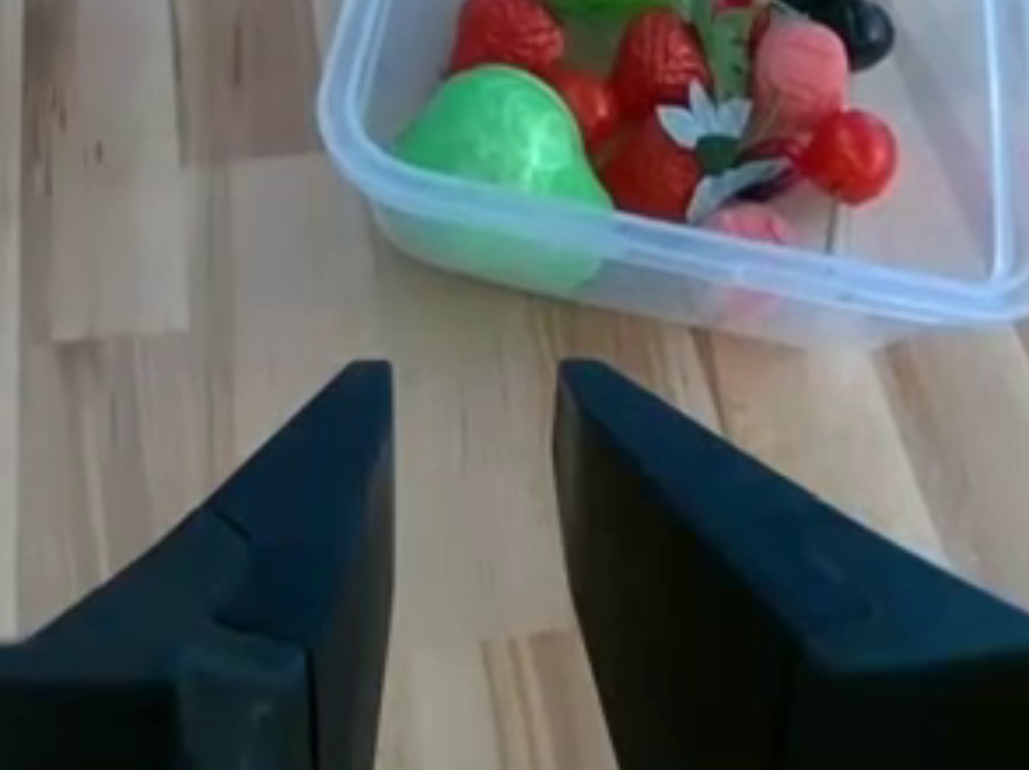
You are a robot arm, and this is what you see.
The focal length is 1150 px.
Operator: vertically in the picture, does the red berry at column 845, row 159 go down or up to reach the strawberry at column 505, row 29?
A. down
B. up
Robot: B. up
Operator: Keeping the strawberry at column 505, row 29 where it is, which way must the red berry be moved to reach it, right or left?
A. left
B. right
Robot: A. left
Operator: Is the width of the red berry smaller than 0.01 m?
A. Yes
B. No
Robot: B. No
